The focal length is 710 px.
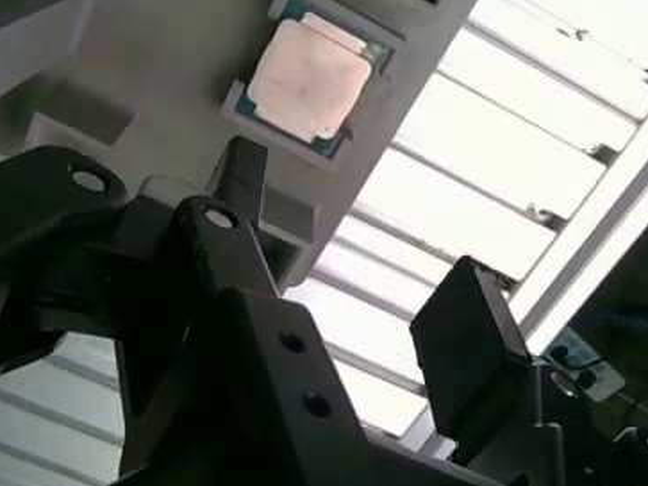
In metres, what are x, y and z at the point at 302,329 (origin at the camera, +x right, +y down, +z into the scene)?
(-0.003, 0.011, 0.090)

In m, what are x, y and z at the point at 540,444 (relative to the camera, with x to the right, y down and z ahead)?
(0.030, 0.028, 0.097)

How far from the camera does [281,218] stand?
0.311 m

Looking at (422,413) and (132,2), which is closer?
(132,2)

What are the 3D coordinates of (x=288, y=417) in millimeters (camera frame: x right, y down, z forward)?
(-4, 18, 73)

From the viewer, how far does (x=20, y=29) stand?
0.230 metres

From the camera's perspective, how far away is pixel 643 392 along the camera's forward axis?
54.52 inches

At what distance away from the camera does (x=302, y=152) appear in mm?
315

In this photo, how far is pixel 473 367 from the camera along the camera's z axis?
0.129 meters

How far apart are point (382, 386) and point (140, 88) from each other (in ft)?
0.673

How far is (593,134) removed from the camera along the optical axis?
331mm

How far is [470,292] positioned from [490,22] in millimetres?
200

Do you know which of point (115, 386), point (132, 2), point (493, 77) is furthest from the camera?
point (115, 386)

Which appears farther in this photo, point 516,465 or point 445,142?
point 445,142

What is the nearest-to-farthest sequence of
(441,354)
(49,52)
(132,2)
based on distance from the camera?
(441,354)
(49,52)
(132,2)

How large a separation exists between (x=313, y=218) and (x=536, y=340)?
14.4cm

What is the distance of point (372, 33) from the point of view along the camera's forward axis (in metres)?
0.292

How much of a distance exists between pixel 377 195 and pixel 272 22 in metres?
0.095

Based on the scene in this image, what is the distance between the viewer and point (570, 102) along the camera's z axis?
324mm

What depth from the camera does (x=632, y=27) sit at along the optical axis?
0.309 m

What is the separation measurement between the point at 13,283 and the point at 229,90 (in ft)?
0.724

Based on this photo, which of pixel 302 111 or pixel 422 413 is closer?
pixel 302 111

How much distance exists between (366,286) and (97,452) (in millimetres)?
197
